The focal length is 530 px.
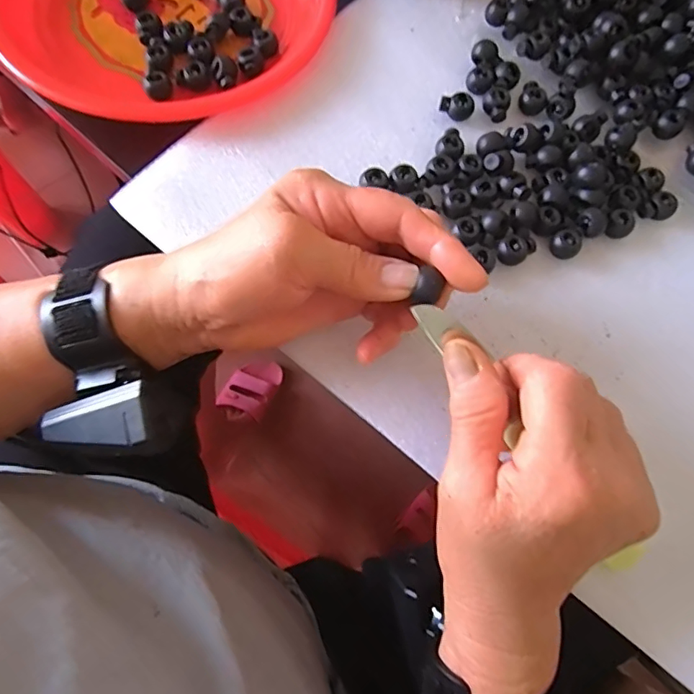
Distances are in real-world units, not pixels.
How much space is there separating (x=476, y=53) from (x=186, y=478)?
46.1cm

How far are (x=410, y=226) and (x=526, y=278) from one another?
0.114m

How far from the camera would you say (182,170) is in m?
0.317

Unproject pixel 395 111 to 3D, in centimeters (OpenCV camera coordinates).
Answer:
(3.2, -15.6, 35.0)

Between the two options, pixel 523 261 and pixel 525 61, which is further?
pixel 525 61

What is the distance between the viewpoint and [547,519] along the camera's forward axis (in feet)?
0.643

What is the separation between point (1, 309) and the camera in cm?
25.8

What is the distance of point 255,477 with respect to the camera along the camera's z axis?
105.1 centimetres

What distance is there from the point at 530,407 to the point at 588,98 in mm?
263

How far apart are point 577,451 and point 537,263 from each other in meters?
0.155

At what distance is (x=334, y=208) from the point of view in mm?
236

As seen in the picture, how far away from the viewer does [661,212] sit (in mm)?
335

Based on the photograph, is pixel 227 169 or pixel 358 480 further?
pixel 358 480

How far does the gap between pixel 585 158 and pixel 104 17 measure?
338mm

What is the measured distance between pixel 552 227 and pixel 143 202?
0.246 m

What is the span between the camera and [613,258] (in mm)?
331

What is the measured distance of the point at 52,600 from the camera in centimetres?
20.8

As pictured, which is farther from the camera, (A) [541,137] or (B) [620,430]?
(A) [541,137]

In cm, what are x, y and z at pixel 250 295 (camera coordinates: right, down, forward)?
(-4.3, -2.3, 23.1)

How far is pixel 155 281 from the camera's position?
0.248 meters

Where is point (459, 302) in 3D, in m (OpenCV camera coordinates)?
(0.065, -0.026, 0.309)

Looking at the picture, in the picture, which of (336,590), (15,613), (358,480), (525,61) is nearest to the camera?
(15,613)

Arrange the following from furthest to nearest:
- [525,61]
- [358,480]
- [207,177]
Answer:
[358,480] > [525,61] > [207,177]
